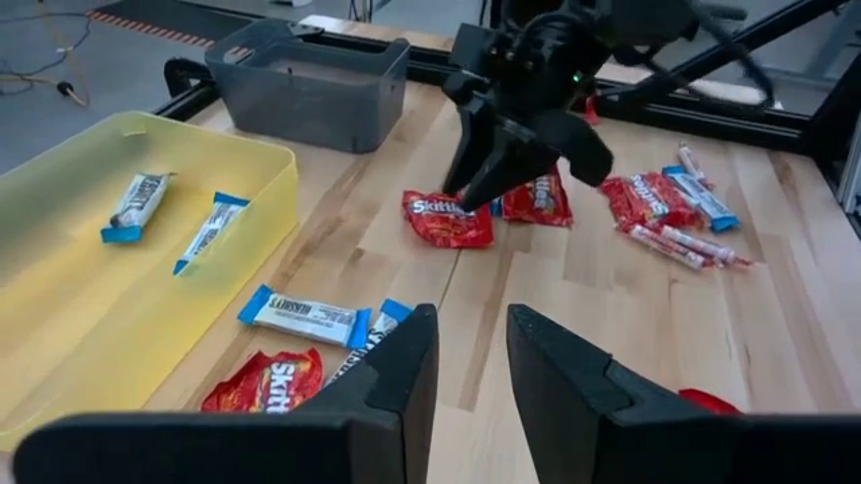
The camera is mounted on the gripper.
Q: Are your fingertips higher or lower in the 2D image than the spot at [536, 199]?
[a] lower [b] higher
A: a
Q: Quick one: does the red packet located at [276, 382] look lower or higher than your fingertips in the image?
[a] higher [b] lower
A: b
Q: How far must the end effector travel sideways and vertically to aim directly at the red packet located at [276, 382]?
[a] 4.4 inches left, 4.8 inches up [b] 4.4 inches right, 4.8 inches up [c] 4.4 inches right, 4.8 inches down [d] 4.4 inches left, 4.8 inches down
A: d
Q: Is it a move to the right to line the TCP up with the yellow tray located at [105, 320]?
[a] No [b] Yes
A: a
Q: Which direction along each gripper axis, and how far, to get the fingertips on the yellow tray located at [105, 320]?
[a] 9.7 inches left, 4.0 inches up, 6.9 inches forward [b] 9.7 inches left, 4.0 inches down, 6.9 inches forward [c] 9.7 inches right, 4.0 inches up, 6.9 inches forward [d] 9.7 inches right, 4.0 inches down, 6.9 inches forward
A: b
